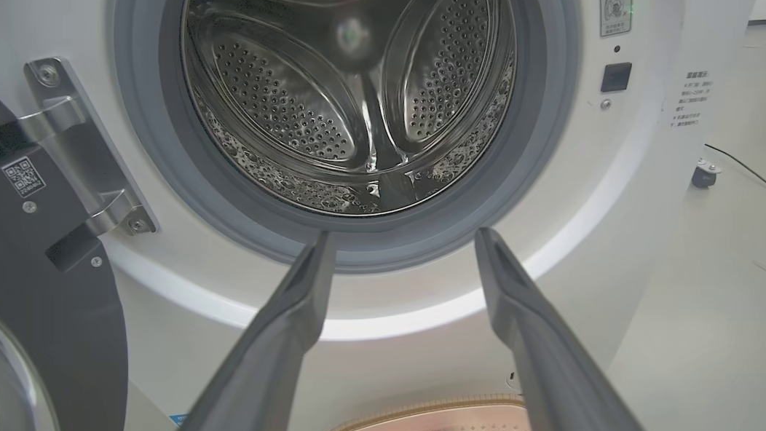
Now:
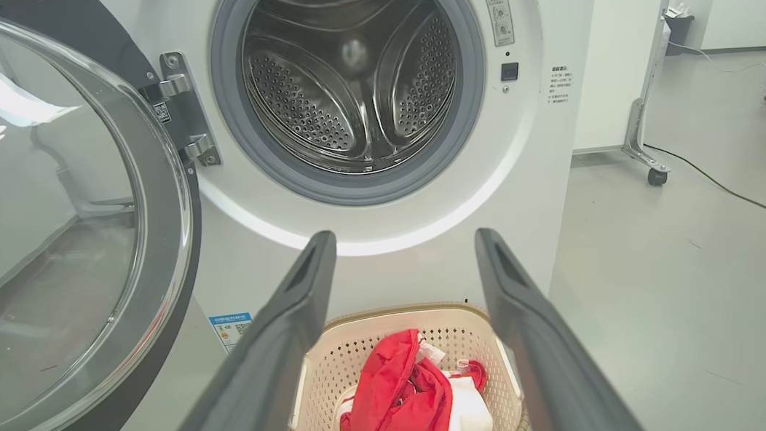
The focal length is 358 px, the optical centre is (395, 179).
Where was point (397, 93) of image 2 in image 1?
[409, 87]
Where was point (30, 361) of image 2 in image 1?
out of view
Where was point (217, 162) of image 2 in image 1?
[149, 229]
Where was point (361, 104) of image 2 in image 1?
[362, 102]
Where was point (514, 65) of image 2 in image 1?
[624, 67]
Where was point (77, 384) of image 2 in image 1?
out of view
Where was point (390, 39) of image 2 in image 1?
[402, 17]
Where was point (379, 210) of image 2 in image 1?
[401, 277]
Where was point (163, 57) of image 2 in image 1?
[30, 69]
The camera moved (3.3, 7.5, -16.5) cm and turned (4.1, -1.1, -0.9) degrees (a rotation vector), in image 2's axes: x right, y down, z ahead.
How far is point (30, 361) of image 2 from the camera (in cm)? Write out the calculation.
Match in image 1: out of view, so can't triangulate
Depth ~ 23.6 cm
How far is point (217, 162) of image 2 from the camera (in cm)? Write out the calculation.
Match in image 1: (149, 229)
Lens distortion: small
Without the rotation = (149, 229) rotated by (-4.1, 1.1, 0.9) degrees = (155, 251)
Shift in y = 251 - 162 = 89 px
Pixels from centre = 251 - 179 = 72 px
Depth = (focal length * move down - pixels from centre * move ahead) / shift = (358 * 7.5 - 72 * (-16.5)) / 89 = (2685 - (-1188)) / 89 = 3873 / 89 = 43.5 cm
